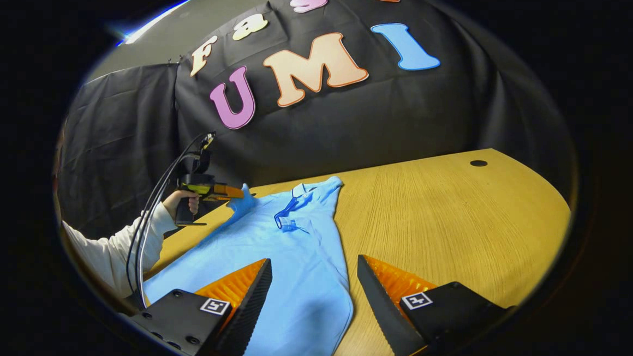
[request] In this picture, how far from the camera is the raised sleeve at pixel x=244, y=199? Give it in inches. Just the number.
[reply] 19.0
[request] please estimate depth for the shirt at pixel x=292, y=257
Give it in inches. Just the number.
[reply] 10.0
[request] camera to the surface at x=334, y=247 longer than camera to the surface at x=287, y=116? Yes or no?
[reply] No.
